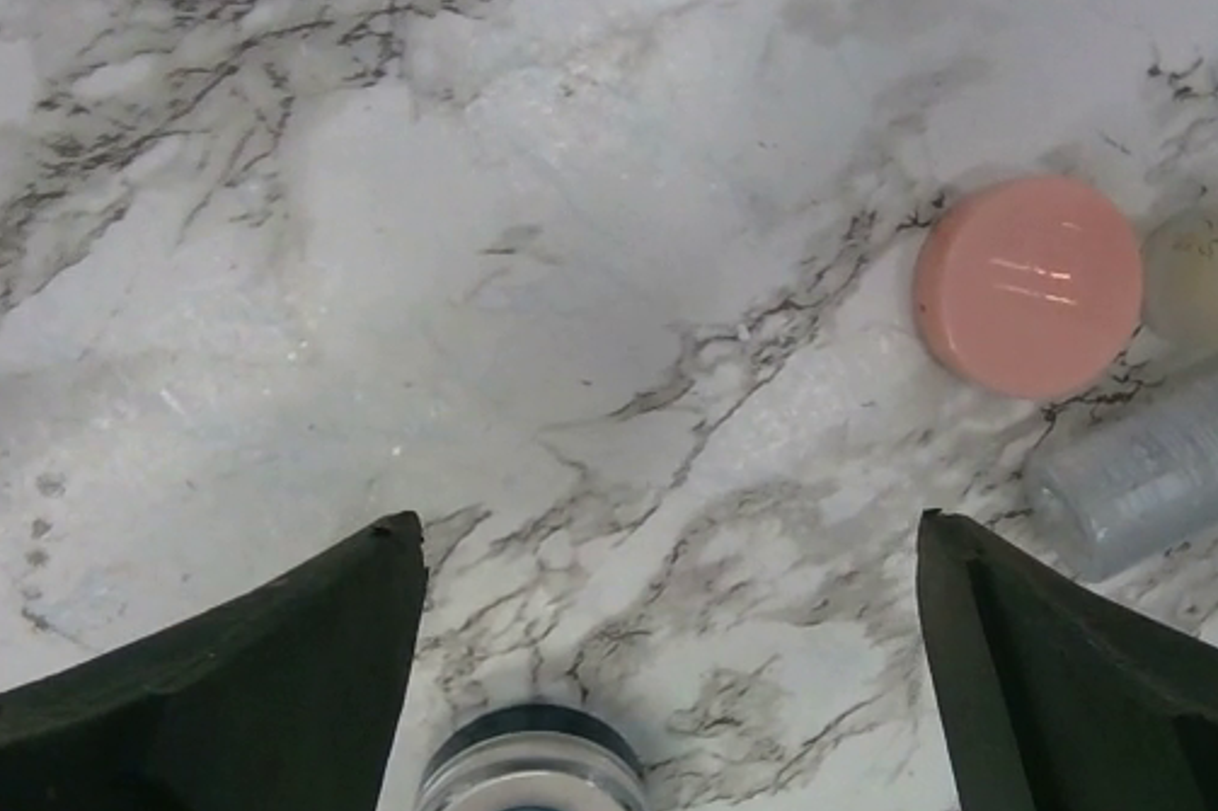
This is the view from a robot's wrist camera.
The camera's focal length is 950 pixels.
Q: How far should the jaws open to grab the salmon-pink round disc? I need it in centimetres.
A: 5.6
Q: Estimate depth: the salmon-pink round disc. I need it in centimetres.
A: 22.9
